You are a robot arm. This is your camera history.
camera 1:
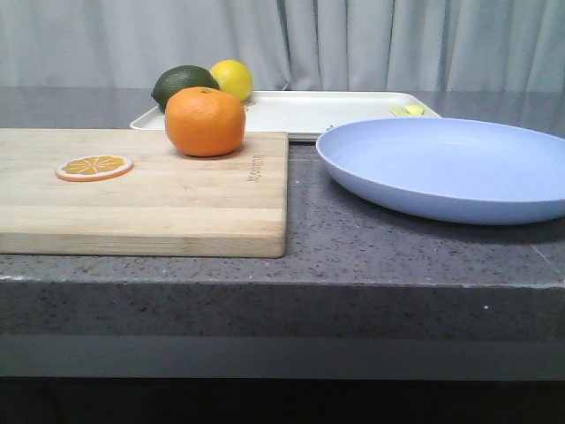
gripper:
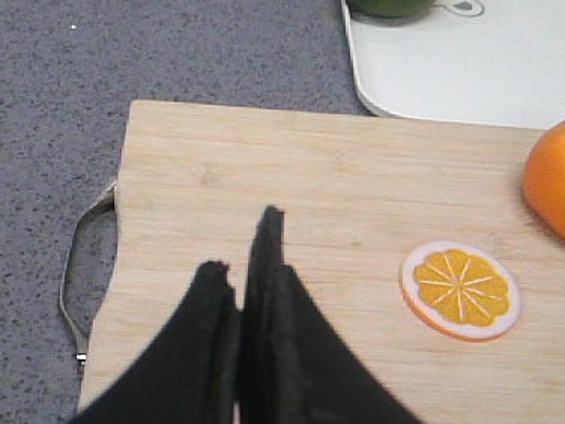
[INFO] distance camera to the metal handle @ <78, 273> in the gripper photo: 14.2 inches.
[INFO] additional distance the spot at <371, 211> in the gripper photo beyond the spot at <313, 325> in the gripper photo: 11.8 inches.
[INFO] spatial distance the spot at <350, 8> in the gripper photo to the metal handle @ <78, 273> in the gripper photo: 12.4 inches.
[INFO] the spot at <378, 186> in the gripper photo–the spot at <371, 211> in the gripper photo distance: 0.8 inches.
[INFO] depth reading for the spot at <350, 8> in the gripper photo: 22.1 inches.
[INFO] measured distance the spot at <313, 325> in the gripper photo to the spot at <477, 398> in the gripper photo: 10.0 inches.
